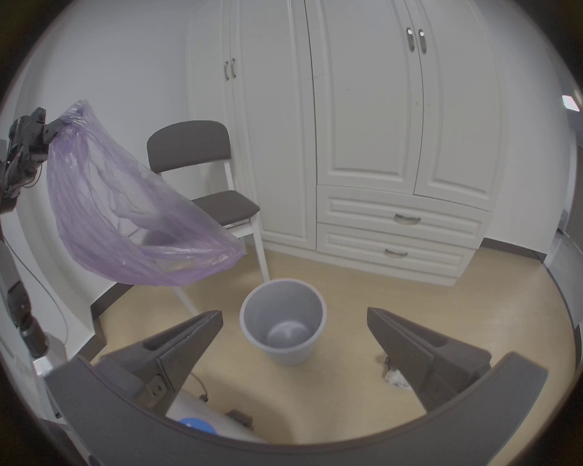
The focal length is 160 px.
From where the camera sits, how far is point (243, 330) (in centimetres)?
34.1

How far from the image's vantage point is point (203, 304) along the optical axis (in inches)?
26.23

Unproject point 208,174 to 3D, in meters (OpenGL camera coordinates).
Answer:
(-0.532, 0.378, -0.901)

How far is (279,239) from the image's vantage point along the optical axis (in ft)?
3.061

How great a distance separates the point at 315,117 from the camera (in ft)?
1.711

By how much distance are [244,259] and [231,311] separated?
0.370m

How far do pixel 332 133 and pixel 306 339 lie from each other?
0.779m

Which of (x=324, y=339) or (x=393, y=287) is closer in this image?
(x=324, y=339)

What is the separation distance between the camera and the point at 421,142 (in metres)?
0.408

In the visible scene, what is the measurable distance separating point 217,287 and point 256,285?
0.216 metres

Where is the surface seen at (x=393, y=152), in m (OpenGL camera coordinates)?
(0.370, 0.295, -0.472)

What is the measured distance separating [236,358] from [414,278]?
89.0 centimetres

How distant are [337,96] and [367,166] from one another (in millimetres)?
286

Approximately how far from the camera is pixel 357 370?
0.397 meters

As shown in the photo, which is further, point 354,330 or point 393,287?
point 393,287

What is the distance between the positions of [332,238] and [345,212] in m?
0.154

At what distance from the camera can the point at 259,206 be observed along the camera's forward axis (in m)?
0.863

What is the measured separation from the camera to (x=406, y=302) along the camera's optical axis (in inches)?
23.38

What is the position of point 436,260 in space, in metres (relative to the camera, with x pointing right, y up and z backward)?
(0.678, -0.127, -0.573)

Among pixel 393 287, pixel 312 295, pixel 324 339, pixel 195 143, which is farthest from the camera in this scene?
pixel 393 287

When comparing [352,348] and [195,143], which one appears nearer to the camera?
[352,348]

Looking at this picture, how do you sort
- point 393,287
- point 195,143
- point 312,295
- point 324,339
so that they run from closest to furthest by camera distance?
1. point 312,295
2. point 324,339
3. point 195,143
4. point 393,287

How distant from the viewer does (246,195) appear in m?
0.858
